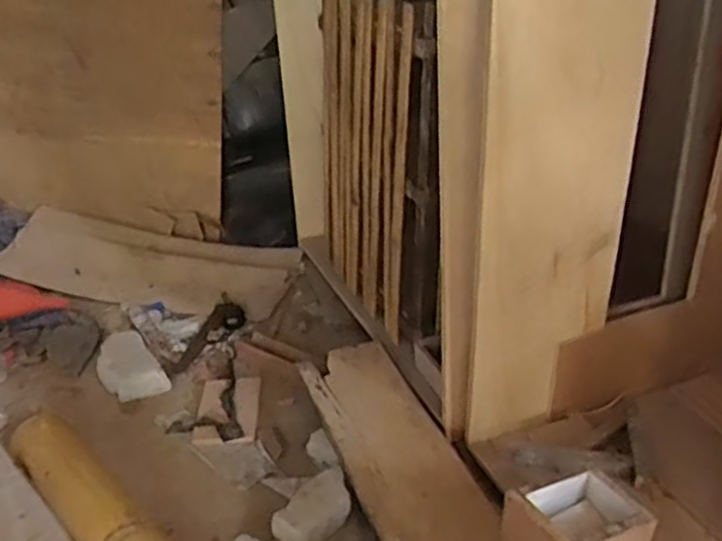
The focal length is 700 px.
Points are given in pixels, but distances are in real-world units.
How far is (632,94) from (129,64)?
1.531 m

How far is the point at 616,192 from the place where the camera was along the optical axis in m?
1.087

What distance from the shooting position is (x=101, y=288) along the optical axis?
192.4 cm

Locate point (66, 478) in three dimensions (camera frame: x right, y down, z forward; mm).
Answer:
(-543, 383, 1231)

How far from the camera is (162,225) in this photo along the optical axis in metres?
2.177

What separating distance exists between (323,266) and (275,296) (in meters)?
0.155

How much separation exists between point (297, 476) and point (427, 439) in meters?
0.250

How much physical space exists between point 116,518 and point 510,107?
2.972 ft

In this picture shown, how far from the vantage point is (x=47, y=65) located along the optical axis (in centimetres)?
205.6

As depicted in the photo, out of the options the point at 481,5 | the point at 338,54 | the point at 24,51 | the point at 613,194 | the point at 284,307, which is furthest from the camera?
the point at 24,51

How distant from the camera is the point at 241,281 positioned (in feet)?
6.294

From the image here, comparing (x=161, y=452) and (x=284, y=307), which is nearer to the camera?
(x=161, y=452)

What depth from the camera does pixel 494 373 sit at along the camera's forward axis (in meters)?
1.235

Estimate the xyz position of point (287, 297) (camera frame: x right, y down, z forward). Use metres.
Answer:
(-0.197, 0.073, 1.826)

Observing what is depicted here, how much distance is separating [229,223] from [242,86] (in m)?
0.463

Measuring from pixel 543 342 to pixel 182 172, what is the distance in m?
1.346

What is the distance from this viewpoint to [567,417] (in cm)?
130.2

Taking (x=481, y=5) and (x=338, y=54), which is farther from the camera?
(x=338, y=54)

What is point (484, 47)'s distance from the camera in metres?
0.926

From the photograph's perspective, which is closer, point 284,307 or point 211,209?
point 284,307

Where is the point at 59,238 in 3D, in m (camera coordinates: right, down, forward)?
(-0.933, -0.099, 2.090)

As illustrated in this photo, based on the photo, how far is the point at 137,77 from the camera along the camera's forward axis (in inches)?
80.87

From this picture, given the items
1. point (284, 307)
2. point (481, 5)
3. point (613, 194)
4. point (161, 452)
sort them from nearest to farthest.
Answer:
point (481, 5) < point (613, 194) < point (161, 452) < point (284, 307)
